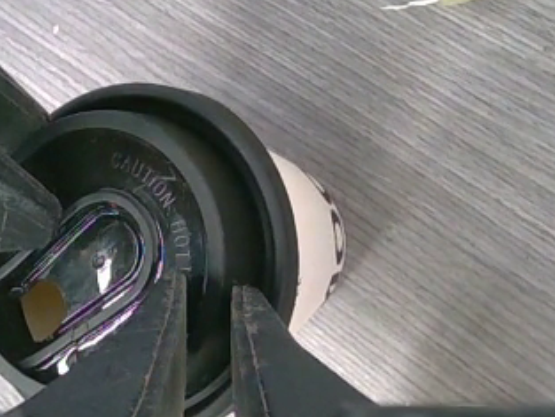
camera depth of the point at (112, 2): 299 mm
sensor-to-point at (204, 23) distance: 285 mm
camera-to-point at (101, 233) distance: 160 mm
the point at (424, 70) distance from viewpoint: 257 mm
the point at (454, 304) z-depth: 253 mm
